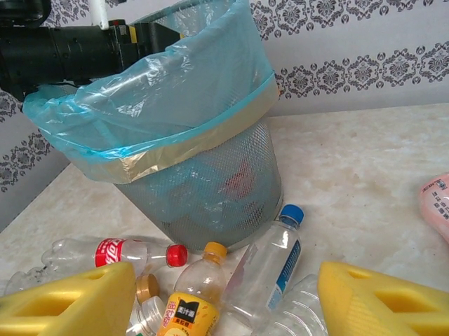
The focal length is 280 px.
Tell me: left or right, which way does the blue-capped bottle at 257,283 have to move in this photo to be in line with the gripper?
1. right
2. left
=> 2
Tell me, which is farther from the gripper's fingertips: the pink-labelled bottle at 71,257 or the label?
1. the label
2. the pink-labelled bottle
=> 2
In the photo, is the blue-capped bottle at 257,283 right or left of the pink bottle at 433,194?
1. right
2. left
=> 2
The orange juice bottle at 191,315 is the destination. Which way should the label be pushed: left or right?
1. left
2. right
=> 1
